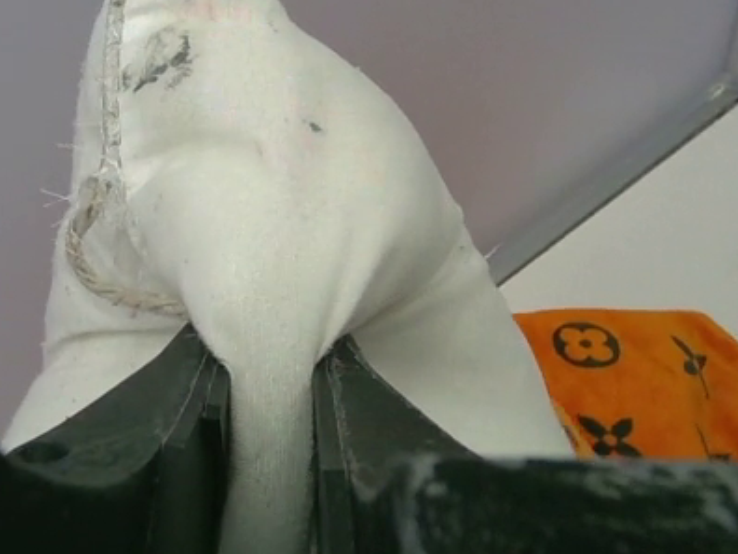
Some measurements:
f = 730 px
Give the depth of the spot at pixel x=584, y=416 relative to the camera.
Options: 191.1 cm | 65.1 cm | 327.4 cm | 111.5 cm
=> 65.1 cm
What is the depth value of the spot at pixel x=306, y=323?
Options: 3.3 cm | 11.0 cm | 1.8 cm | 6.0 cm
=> 11.0 cm
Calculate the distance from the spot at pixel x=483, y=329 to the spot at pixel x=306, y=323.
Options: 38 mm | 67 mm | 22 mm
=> 67 mm
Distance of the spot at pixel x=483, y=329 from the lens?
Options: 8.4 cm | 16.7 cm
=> 16.7 cm
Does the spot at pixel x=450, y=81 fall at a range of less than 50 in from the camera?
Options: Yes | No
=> Yes
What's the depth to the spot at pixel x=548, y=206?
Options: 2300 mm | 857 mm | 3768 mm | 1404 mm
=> 857 mm
